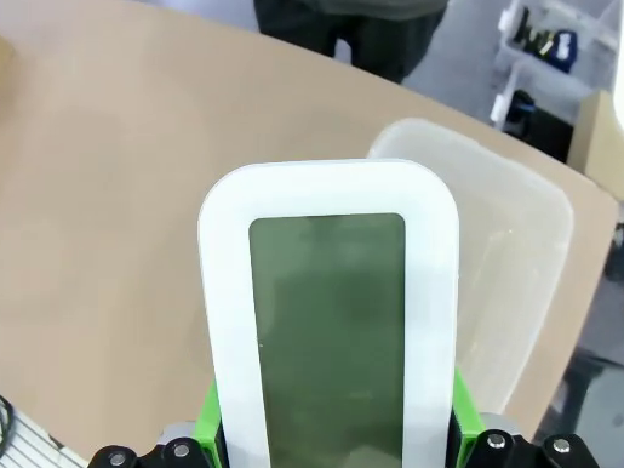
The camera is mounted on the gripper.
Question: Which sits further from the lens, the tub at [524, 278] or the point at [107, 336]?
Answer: The point at [107, 336].

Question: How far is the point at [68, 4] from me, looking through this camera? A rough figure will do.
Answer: 0.58 m.

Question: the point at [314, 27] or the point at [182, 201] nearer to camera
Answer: The point at [182, 201].

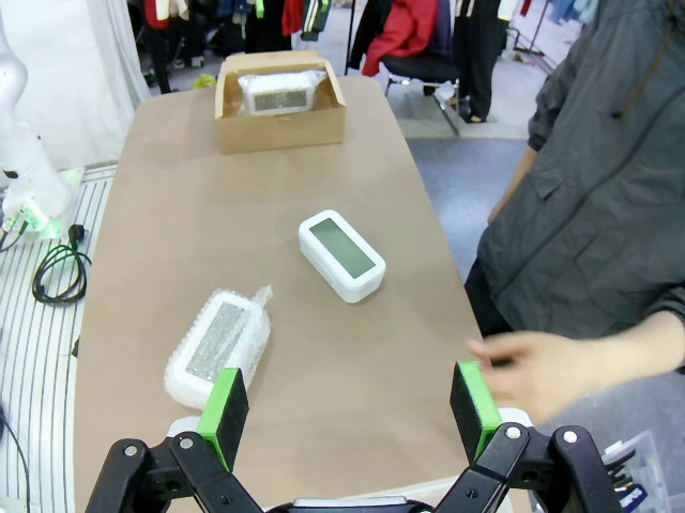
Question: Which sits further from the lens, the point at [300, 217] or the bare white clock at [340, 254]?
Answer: The point at [300, 217].

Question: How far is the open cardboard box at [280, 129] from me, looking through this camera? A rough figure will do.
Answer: 0.70 m.

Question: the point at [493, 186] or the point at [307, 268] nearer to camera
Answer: The point at [307, 268].

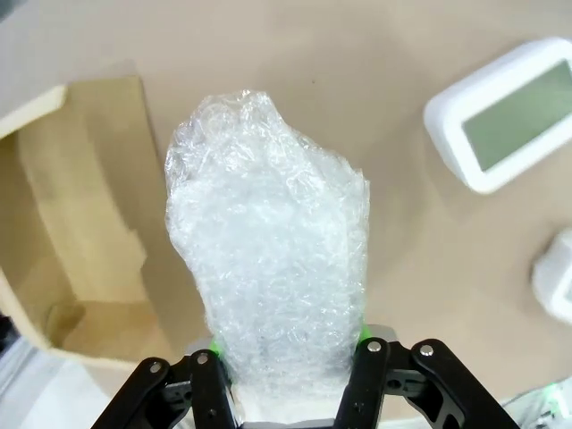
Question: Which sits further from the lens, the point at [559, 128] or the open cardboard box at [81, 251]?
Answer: The open cardboard box at [81, 251].

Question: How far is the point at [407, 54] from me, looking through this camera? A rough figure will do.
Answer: 0.21 m.

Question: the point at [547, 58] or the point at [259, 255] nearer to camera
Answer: The point at [259, 255].

